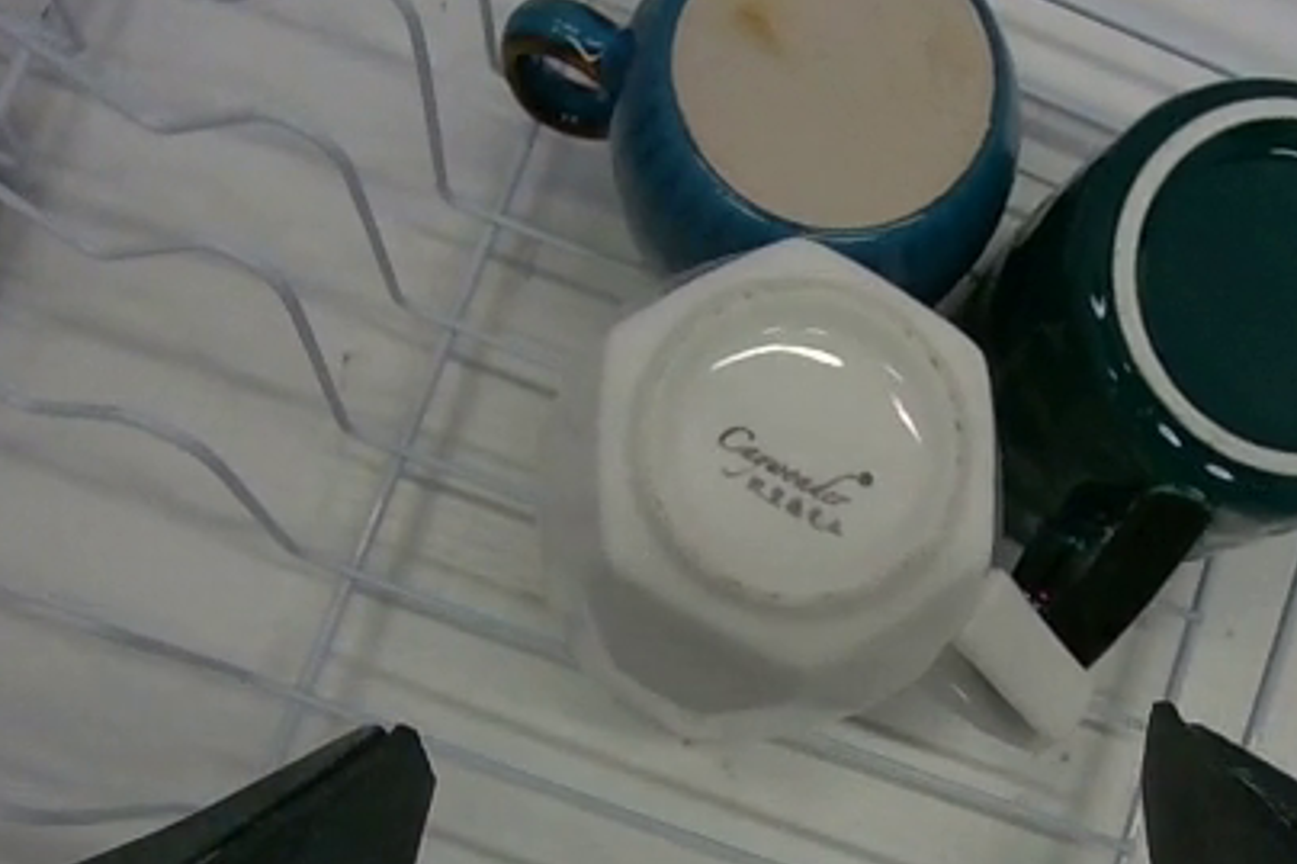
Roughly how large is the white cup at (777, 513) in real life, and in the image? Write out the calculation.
Physical size ~ 6.7 cm
Endpoints: (699, 278), (845, 713)
Size in the image = sqrt((845 - 699)**2 + (713 - 278)**2) = 459 px
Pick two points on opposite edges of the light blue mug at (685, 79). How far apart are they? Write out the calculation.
Physical size ~ 10.7 cm
Endpoints: (507, 59), (1017, 118)
Size in the image = sqrt((1017 - 507)**2 + (118 - 59)**2) = 513 px
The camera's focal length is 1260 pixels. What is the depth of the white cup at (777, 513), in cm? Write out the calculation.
Distance from the camera = focal length * physical size / size in the image = 1260 * 6.7 / 459 = 18.4 cm
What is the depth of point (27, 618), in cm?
28.7
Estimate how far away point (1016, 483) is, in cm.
26.9
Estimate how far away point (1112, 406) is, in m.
0.22
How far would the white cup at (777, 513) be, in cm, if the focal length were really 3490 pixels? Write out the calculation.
Distance from the camera = focal length * physical size / size in the image = 3490 * 6.7 / 459 = 50.9 cm
